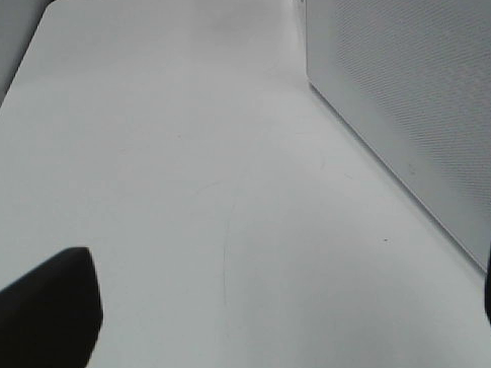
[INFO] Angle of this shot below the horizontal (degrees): 51 degrees
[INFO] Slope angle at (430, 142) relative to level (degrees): 88 degrees
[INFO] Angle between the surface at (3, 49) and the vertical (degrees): 2 degrees
